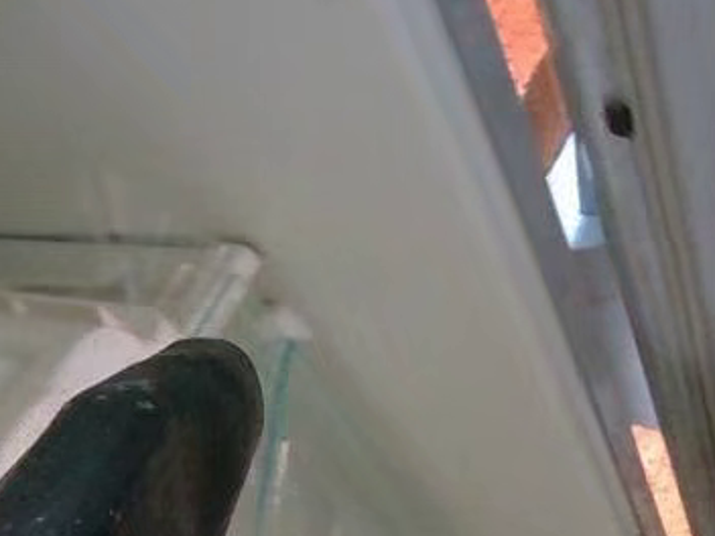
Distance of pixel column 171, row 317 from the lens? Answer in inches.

Roughly 8.9 in.

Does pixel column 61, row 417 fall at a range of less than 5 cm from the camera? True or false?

False.

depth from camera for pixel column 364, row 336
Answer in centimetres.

Roughly 26.2 cm.

